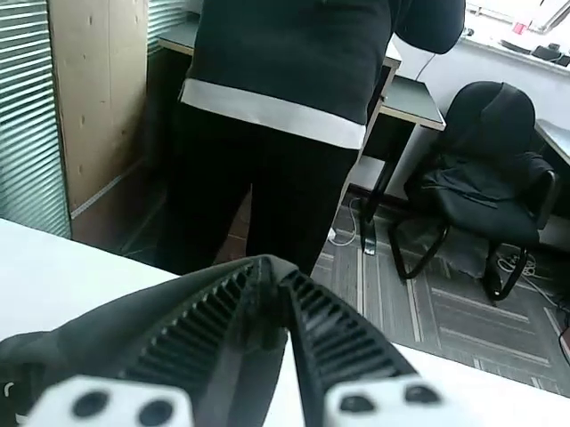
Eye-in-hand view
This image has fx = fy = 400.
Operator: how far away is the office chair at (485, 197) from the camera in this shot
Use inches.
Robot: 72.7
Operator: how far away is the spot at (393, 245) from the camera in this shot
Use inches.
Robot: 83.3
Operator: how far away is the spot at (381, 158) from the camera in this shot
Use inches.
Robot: 82.8
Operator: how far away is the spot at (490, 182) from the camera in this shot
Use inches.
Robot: 76.6
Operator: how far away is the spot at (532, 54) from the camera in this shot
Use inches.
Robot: 79.4
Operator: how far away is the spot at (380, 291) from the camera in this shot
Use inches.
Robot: 71.3
